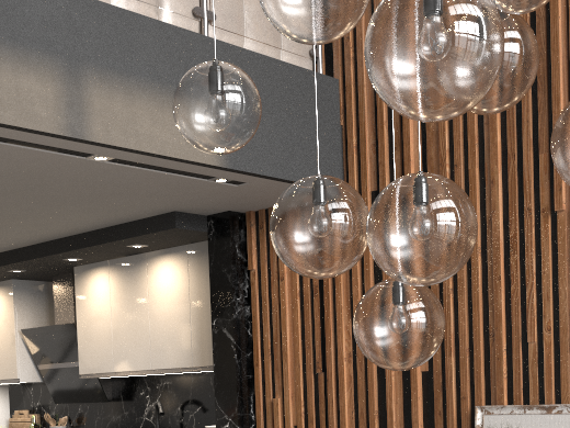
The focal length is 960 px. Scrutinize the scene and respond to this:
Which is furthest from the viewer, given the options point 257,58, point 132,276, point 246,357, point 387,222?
point 132,276

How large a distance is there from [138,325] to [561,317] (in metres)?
3.26

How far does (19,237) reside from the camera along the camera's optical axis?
6576 mm

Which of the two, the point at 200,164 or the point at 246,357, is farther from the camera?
the point at 246,357

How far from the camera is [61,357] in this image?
7563mm

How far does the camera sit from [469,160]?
489 centimetres

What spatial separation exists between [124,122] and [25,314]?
397 cm

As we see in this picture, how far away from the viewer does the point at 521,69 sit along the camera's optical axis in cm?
232

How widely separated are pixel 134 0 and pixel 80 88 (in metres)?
0.63

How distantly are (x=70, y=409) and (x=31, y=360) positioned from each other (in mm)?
517

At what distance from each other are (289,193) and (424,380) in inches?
114

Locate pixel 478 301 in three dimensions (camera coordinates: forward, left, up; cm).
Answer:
(475, -95, -42)

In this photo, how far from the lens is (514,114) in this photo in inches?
187

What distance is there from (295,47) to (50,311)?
372 centimetres

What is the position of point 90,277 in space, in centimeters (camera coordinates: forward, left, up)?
(716, 143, -46)

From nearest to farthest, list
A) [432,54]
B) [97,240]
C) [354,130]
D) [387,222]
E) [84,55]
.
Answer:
[432,54] → [387,222] → [84,55] → [354,130] → [97,240]

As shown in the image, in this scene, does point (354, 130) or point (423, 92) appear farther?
point (354, 130)

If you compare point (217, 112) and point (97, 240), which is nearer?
point (217, 112)

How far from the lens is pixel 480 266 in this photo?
15.7 feet

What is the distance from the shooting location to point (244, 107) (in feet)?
6.77

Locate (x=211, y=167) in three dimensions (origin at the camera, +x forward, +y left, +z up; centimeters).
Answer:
(480, 35, 21)

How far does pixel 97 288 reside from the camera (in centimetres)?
710

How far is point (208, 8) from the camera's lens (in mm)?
5063
